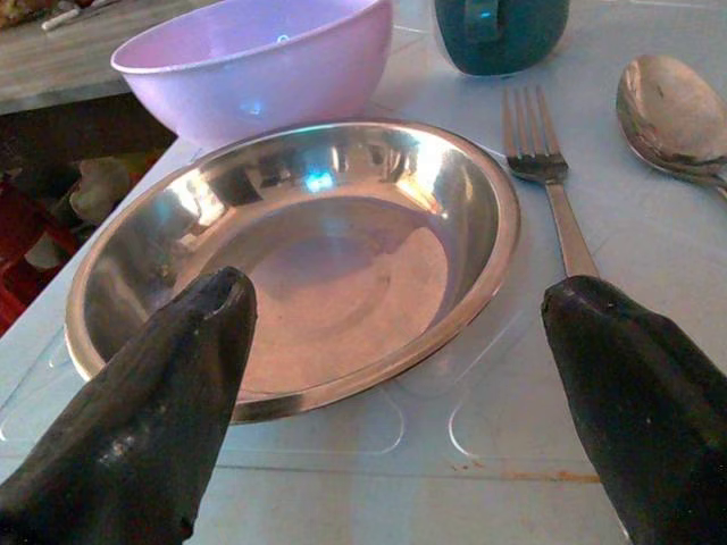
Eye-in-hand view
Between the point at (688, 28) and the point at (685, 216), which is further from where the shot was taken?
point at (688, 28)
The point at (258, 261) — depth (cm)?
19.2
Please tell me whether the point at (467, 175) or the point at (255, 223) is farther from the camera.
point at (255, 223)
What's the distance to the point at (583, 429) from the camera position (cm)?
8.6
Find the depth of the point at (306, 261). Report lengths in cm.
18.6
